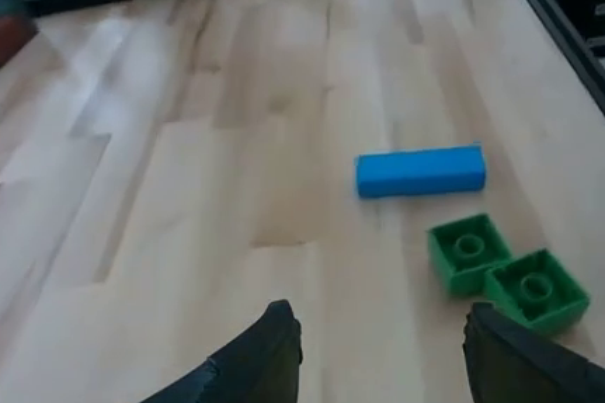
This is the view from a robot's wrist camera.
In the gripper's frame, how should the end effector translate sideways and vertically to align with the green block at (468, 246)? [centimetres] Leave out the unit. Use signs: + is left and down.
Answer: (-5.2, 2.3)
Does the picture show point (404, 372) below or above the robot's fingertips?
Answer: below
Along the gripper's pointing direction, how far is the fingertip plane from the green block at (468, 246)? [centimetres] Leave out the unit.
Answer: 11.5
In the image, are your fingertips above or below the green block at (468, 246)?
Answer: below
